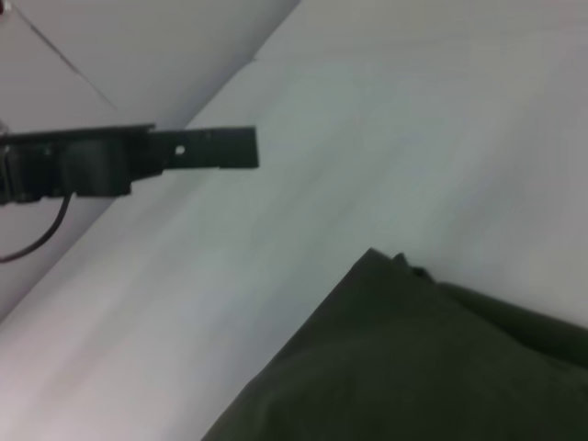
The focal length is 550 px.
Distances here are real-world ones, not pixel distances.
Q1. What's the spatial distance between point <426, 283> and point <167, 283>? No need to be exact.
A1. 315 mm.

Q2. Give me the range from the camera to point <563, 130>. No need to be exact.
A2. 362 mm.

Q3. distance from camera to point <56, 234>? No need to be exact.
A3. 796 mm.

Q4. Report the depth value at point <426, 283>. No need to be exact.
A4. 293 mm.

Q5. Is point <272, 328> or is point <551, 378> the farther one from the camera?
A5. Point <272, 328>.

Q6. Which sits closer to the camera, point <167, 283> or point <23, 60>, in this frame?
A6. Point <167, 283>.

